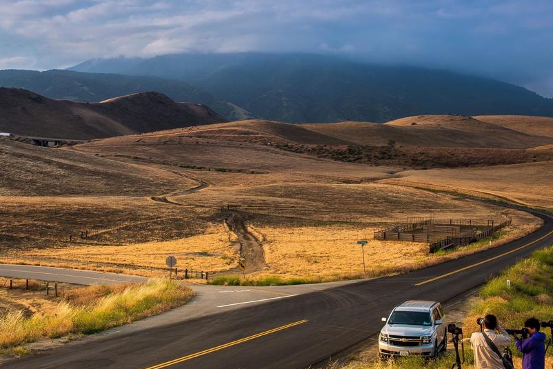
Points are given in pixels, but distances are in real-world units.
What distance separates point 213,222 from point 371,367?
57.2 meters

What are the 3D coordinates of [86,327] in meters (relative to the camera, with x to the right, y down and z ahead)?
(-7.05, 5.33, 20.42)

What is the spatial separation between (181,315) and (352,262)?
2560cm

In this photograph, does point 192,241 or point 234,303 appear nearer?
point 234,303

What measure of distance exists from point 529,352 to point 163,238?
189ft

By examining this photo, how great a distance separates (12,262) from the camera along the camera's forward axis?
50.1 meters

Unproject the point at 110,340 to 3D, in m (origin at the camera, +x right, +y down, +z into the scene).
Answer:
(-5.76, 5.41, 19.17)

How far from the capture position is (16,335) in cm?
1824

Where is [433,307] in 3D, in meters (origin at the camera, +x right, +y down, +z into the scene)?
(5.11, 4.02, 18.87)

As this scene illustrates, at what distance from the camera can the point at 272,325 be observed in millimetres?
22044

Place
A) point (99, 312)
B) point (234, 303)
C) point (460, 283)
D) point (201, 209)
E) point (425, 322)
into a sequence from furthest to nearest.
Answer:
1. point (201, 209)
2. point (460, 283)
3. point (234, 303)
4. point (99, 312)
5. point (425, 322)

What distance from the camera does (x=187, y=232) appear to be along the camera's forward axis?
6783 centimetres

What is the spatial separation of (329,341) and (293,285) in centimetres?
1555

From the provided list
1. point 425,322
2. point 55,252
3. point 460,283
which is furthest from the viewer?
point 55,252

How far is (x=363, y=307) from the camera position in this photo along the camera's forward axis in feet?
85.3

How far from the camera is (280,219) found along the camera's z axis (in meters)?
76.9

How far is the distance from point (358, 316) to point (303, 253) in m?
29.5

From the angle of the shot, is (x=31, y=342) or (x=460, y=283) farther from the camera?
(x=460, y=283)

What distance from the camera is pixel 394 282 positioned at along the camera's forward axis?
33.9 meters

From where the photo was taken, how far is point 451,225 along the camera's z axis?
7256 centimetres

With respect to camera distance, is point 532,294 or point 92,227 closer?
point 532,294

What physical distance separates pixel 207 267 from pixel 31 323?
26.5 m

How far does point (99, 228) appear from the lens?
66857mm
